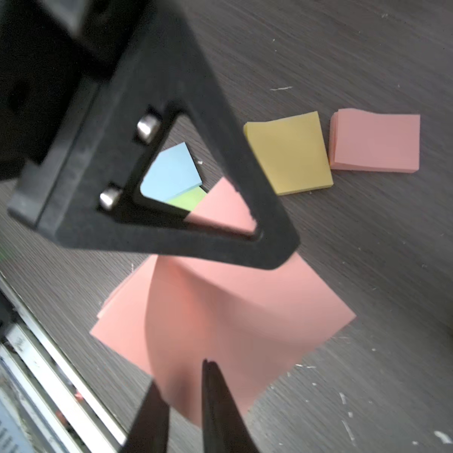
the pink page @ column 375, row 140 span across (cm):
5.1
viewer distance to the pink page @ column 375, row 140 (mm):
240
